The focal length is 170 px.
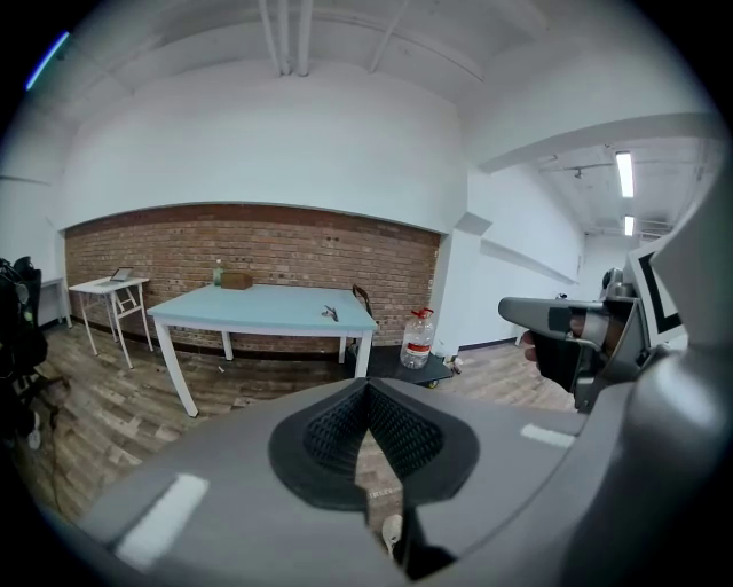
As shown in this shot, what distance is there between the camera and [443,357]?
1727mm

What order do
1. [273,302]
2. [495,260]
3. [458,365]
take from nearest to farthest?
1. [273,302]
2. [458,365]
3. [495,260]

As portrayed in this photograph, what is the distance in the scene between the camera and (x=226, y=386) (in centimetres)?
103.4

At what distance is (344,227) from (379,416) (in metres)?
1.495

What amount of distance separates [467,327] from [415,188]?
1.832 m

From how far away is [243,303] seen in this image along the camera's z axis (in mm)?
844

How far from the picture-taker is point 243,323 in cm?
64.9

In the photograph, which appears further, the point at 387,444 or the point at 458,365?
the point at 458,365

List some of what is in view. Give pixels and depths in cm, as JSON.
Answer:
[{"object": "brick wall", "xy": [252, 248], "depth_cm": 125.1}, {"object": "table", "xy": [265, 306], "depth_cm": 85.5}]

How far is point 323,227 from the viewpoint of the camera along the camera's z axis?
137.8cm

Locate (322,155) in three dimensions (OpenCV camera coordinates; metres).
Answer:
(-0.345, -1.079, 1.112)

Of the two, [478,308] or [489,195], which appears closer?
[489,195]

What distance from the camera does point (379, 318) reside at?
5.613 feet

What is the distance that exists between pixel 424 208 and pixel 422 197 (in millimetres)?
97

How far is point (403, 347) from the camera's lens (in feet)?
4.798

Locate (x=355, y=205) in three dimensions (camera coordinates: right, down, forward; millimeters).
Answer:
(-88, -697, 1280)

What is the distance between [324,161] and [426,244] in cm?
120.6

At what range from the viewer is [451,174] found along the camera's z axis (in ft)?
4.694
